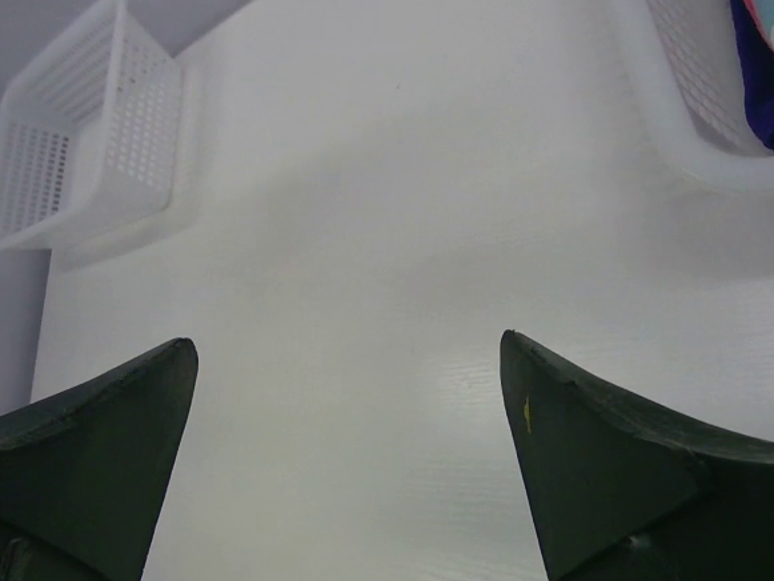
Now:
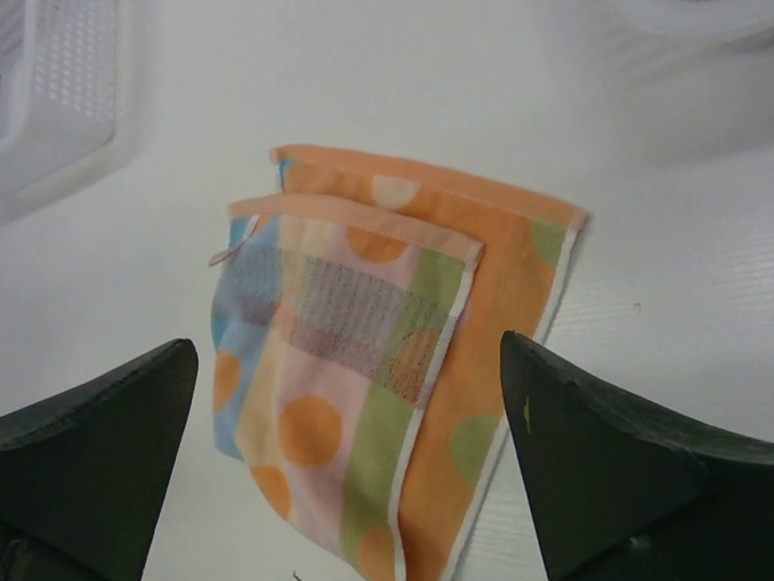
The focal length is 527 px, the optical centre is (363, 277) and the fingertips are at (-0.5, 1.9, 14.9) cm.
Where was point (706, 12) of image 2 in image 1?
[751, 167]
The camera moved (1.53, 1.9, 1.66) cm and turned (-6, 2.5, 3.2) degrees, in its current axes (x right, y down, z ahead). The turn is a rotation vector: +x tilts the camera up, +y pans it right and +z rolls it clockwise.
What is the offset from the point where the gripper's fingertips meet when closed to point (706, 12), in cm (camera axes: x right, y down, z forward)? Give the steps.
Same point in image 1: (751, 167)
Lens distortion: small
Corrected for the turn = (751, 167) rotated by (6, -2.5, -3.2) degrees = (719, 91)
Parallax in y = 91 - 12 = 79 px
Pixels from centre = 91 - 277 = -186 px
Depth = (focal length * move down - pixels from centre * move ahead) / parallax = (527 * 1.9 - (-186) * 1.66) / 79 = (1001.3 - (-308.76)) / 79 = 1310.06 / 79 = 16.6 cm
Right of the camera ≈ 11.0 cm
Down from the camera ≈ -8.4 cm
Offset = (right, down, depth) - fingertips = (11.0, -8.4, 16.6) - (-0.5, 1.9, 14.9) = (11.5, -10.3, 1.7) cm
Between the fingers? no
